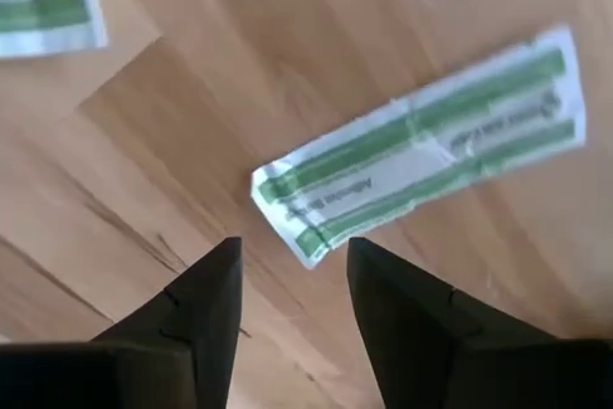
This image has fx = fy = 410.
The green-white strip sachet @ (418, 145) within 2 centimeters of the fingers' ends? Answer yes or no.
No.
